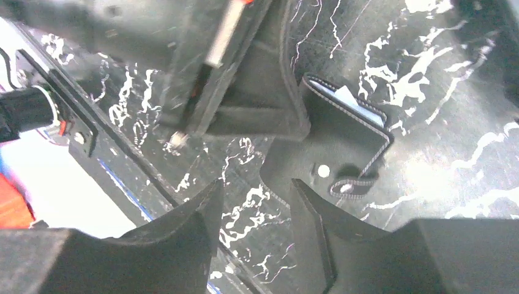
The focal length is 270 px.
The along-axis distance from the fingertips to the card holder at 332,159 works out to 3.7 centimeters.
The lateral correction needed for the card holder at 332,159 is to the right.
